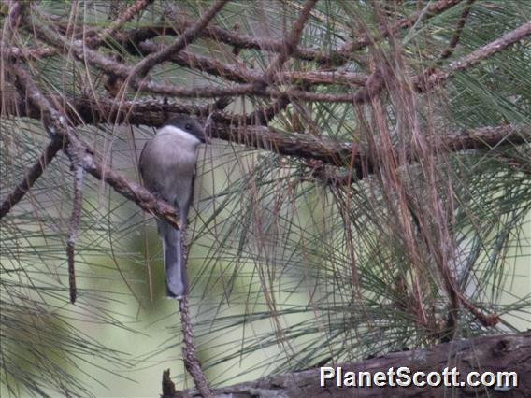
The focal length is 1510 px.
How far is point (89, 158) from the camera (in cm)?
112.1
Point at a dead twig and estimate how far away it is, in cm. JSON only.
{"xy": [74, 226], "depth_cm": 107.4}
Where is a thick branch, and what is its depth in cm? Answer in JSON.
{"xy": [273, 135], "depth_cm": 123.3}
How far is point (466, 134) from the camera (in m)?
1.302
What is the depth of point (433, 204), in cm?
112.3
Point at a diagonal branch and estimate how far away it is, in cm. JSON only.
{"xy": [87, 151], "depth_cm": 113.3}
